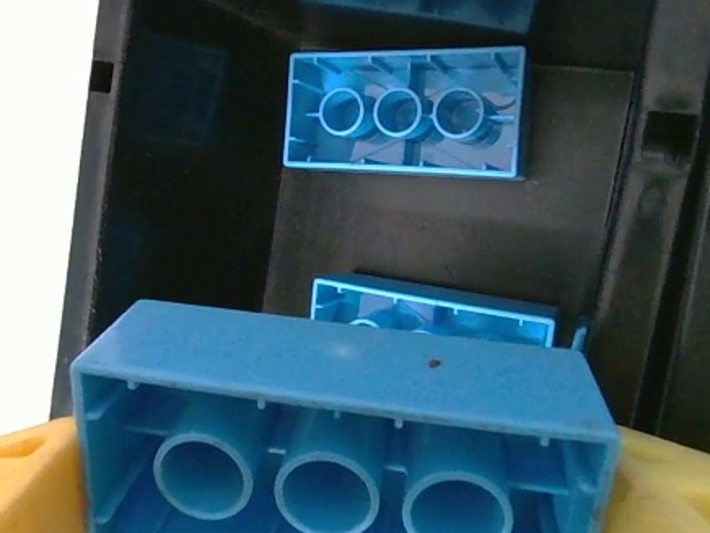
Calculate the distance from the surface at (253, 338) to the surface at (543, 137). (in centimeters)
11.8 cm

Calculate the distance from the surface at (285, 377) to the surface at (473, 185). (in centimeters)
11.8 cm

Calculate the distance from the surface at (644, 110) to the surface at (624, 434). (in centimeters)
4.8 cm

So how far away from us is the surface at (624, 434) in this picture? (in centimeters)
8.8 cm

